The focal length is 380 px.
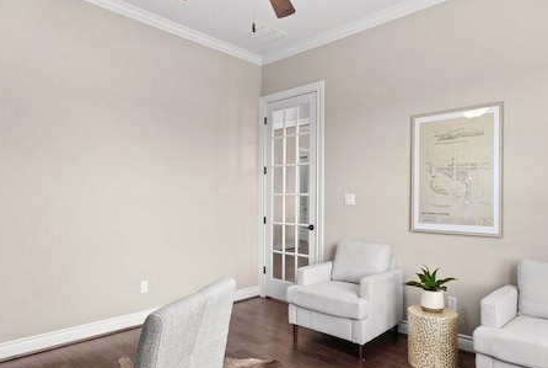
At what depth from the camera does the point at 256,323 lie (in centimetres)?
376

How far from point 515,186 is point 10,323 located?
4007 millimetres

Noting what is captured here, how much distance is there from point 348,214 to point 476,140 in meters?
1.37

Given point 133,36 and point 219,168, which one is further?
point 219,168

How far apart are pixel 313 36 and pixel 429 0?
1.25m

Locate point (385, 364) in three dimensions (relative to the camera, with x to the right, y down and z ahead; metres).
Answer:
(0.84, 1.38, 2.84)

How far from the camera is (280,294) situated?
452 centimetres

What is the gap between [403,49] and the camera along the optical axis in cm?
360

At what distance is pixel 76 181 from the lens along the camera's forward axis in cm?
325

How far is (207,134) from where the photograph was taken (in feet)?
14.1

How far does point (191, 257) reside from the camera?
4.06 meters

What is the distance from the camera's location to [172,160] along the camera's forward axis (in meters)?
3.95

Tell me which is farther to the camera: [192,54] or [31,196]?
[192,54]

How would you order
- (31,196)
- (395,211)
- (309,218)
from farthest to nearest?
1. (309,218)
2. (395,211)
3. (31,196)

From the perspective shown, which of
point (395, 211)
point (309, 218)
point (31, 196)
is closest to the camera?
point (31, 196)

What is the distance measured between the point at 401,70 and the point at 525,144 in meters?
1.26

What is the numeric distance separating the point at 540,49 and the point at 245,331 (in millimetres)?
3305

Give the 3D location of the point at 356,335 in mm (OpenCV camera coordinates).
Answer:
(635, 1164, 2871)

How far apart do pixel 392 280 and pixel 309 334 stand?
0.93m

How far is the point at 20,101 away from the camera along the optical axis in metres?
2.97

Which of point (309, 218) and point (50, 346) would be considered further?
point (309, 218)

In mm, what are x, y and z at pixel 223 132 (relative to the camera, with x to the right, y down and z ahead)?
(-599, -596, 4461)

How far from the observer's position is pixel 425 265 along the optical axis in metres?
3.36
